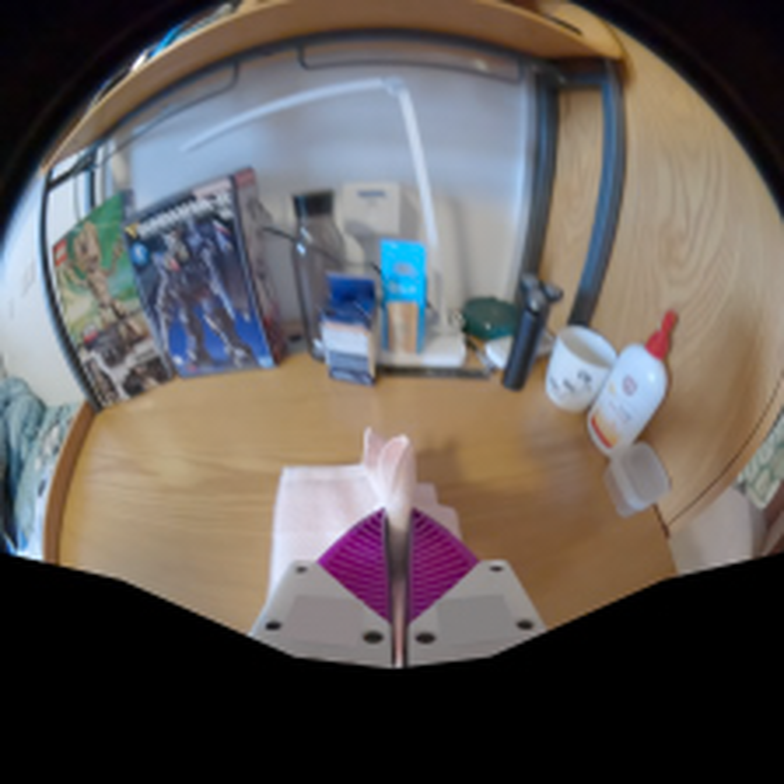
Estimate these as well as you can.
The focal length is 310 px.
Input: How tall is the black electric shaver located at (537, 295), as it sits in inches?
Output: roughly 6.3 inches
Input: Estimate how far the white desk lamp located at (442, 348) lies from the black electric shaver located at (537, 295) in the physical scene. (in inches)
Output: roughly 6.8 inches
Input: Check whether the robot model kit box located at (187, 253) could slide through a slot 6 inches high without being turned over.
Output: no
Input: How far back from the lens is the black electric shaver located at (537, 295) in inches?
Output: roughly 12.5 inches
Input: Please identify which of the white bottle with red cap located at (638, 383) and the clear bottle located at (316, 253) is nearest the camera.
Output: the white bottle with red cap
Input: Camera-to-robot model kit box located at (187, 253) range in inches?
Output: roughly 11.7 inches
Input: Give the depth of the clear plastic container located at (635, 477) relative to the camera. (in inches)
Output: roughly 10.2 inches
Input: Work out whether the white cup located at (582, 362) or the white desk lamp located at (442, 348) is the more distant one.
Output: the white desk lamp
